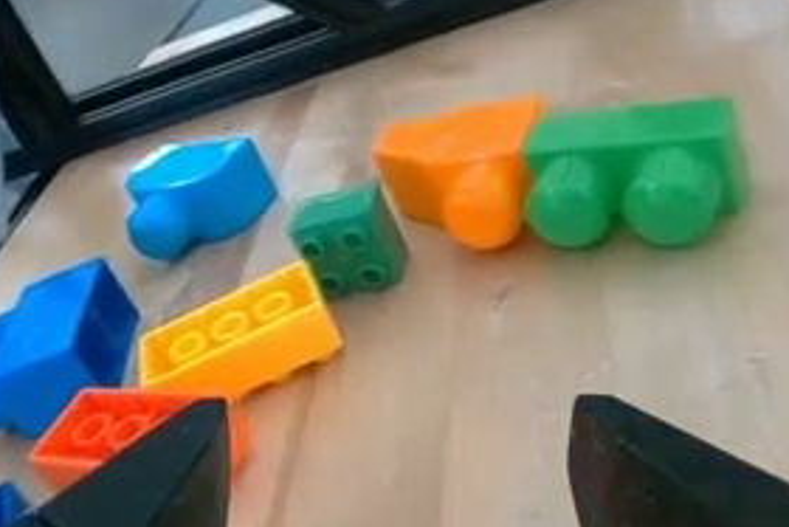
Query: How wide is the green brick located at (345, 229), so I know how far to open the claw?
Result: 0.034 m
